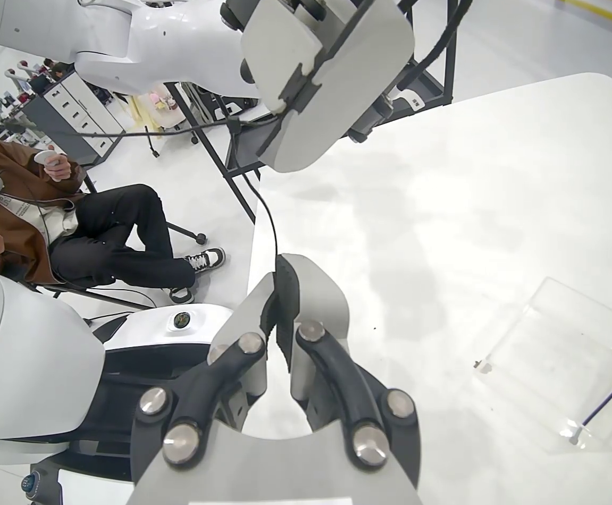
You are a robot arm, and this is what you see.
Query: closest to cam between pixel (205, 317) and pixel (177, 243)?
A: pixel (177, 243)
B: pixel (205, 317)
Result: B
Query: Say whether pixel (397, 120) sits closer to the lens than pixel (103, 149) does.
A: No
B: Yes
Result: B
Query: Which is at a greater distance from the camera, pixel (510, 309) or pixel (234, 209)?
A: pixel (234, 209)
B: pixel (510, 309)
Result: A
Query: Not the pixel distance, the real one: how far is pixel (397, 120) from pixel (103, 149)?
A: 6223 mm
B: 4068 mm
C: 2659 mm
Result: C
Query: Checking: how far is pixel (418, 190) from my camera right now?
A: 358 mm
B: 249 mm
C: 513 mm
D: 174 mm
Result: A
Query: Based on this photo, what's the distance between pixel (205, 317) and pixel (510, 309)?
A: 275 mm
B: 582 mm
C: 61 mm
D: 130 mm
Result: B
